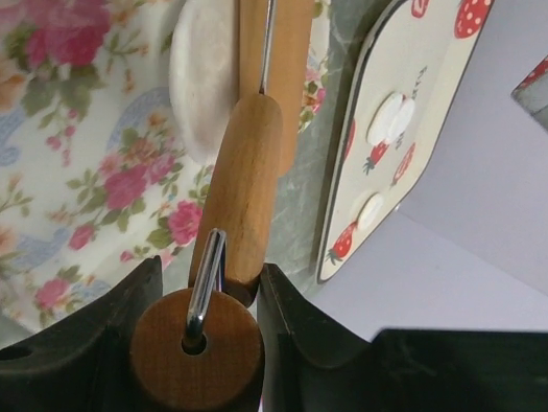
Q: Estimate the real-world distance between the surface at (16, 309) and the surface at (194, 89). Report lengths in centimetres.
A: 12.0
Q: What is the distance between the camera and the surface at (236, 185)? Report lengths in centimetres.
A: 14.7
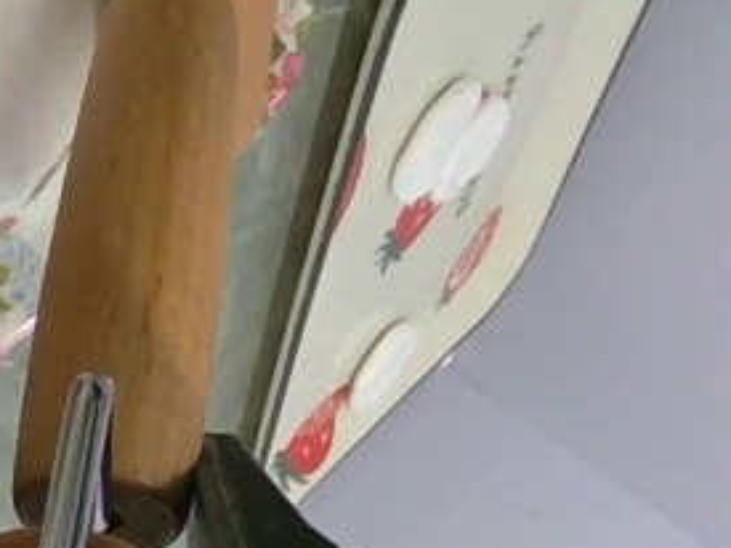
Q: Estimate the real-world distance between the surface at (291, 509) and the surface at (556, 426). Report lengths in centimetres.
A: 72.3
Q: What is the distance between the camera and the surface at (3, 134)? Report lengths in centimetres.
A: 21.6
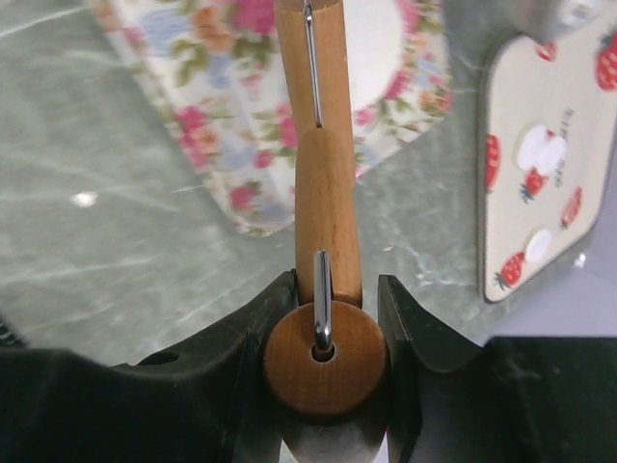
Q: Estimate the real-world distance between the surface at (210, 108) and the surface at (386, 229). Report lengths in centimetres.
A: 20.5
Q: What is the distance between the camera and the surface at (2, 271)? Report lengths in centimetres.
A: 26.0
